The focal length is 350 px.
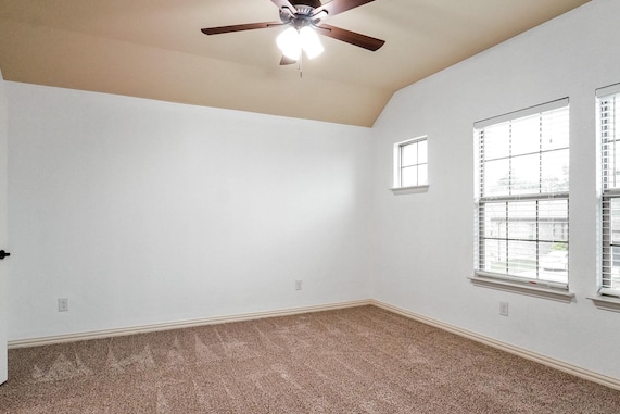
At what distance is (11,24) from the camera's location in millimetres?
2815

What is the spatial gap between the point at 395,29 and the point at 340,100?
1449mm

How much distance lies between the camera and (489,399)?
7.36 ft

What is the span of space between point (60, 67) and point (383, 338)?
3.92 m

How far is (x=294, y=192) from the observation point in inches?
176

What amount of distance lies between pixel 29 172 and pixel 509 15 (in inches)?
170

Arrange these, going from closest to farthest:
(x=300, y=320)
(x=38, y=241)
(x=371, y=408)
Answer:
1. (x=371, y=408)
2. (x=38, y=241)
3. (x=300, y=320)

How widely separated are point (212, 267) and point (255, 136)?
1.62 meters

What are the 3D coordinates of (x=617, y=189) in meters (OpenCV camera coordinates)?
(2.14, -0.12, 2.44)

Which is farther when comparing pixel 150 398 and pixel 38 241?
pixel 38 241

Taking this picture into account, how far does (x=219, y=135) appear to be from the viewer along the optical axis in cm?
406

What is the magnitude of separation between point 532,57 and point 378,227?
2.56 meters

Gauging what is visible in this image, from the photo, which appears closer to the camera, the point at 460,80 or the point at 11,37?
the point at 11,37

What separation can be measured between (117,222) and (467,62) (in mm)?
3851

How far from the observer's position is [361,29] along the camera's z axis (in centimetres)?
294

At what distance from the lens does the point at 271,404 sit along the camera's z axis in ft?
7.18

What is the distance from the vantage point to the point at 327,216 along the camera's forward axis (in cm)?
466

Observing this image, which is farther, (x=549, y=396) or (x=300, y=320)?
(x=300, y=320)

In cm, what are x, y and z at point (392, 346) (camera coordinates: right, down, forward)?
(77, 129, 322)

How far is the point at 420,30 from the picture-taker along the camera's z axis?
116 inches

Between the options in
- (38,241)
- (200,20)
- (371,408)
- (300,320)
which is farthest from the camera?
(300,320)

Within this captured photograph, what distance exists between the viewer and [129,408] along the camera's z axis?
217 cm

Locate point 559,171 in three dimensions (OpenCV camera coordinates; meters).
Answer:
(1.98, -0.28, 2.77)
